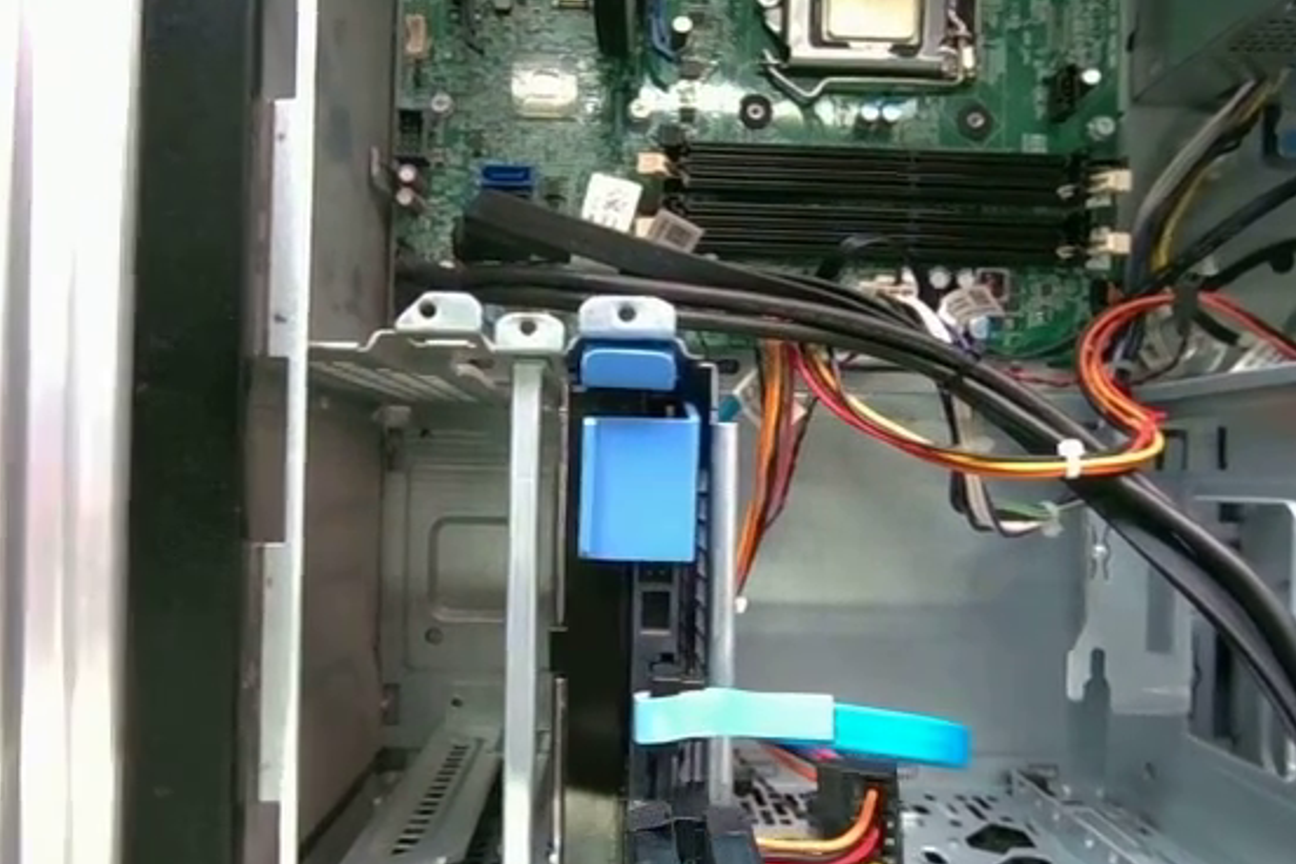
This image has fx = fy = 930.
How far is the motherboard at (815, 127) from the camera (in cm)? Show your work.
Physical size ≈ 24.3 cm
Edge pixels: (400, 127), (1118, 127)
Apparent size = 1118 - 400 = 718 px
Depth = focal length · physical size / apparent size = 930 · 24.3 / 718 = 31.5 cm
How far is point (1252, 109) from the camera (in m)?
0.301
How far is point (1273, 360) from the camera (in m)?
0.272
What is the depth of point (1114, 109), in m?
0.316
